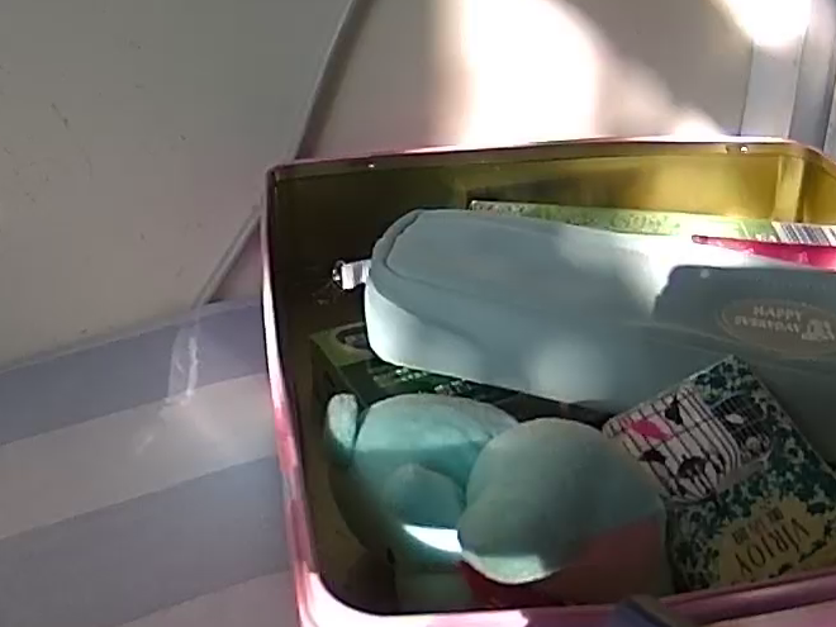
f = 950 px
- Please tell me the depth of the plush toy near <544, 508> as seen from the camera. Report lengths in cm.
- Roughly 22.7 centimetres from the viewpoint.
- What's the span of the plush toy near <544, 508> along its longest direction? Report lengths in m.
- Around 0.092 metres long.
